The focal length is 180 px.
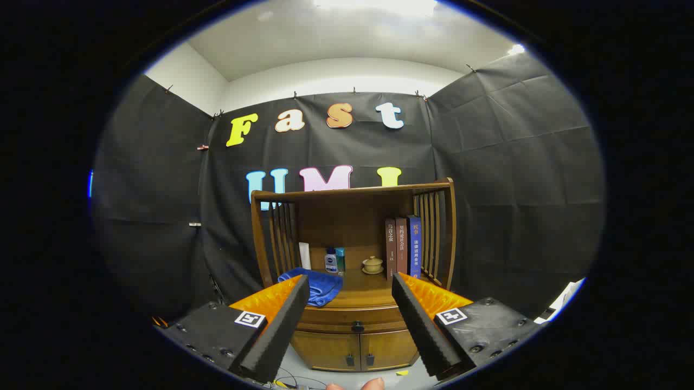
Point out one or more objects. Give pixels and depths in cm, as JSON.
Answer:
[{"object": "dark knob", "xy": [358, 327], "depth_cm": 39.2}, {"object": "counter", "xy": [368, 296], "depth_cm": 49.1}, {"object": "blue cloth", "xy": [317, 286], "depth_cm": 48.2}]

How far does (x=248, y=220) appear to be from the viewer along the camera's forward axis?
1079 mm

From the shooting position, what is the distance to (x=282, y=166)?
113.3 cm

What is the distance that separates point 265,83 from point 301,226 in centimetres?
171.7

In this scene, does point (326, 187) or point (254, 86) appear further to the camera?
point (254, 86)

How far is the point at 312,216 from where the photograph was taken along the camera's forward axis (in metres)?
0.78

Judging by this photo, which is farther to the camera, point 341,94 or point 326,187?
point 341,94

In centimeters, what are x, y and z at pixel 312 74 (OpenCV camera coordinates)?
(-37.5, -144.4, 127.4)

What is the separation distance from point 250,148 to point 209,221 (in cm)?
73.1

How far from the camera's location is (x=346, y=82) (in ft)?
4.13

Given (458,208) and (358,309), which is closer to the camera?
(358,309)

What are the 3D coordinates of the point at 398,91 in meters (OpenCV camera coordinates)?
(0.428, -1.133, 1.243)

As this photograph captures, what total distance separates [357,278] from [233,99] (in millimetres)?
2075

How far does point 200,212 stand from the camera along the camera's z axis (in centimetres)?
102.3

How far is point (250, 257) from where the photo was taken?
1.07 meters

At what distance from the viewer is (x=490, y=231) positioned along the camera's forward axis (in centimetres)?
72.5

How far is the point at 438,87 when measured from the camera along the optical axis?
4.064ft

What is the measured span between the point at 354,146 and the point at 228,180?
0.98 metres
